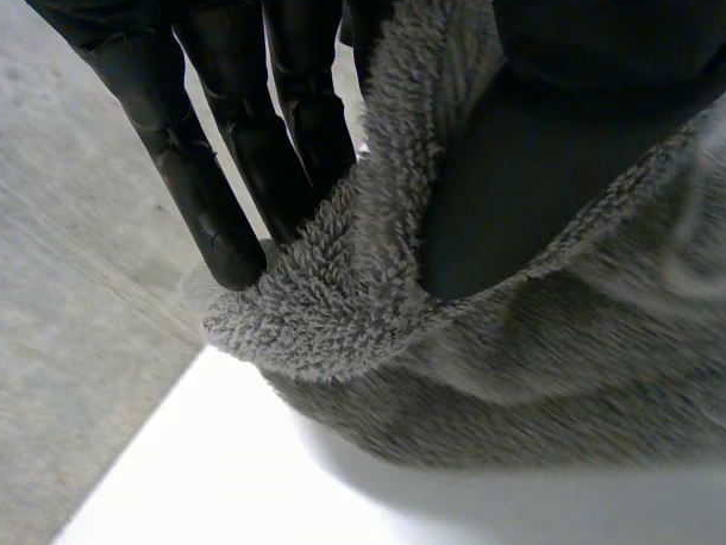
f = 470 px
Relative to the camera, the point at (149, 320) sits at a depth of 56.3 cm.
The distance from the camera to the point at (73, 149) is 54.1 cm.
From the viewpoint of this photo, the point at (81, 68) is 55.5 cm away.
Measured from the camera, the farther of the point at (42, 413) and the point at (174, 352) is the point at (174, 352).
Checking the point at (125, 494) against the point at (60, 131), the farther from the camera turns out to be the point at (60, 131).
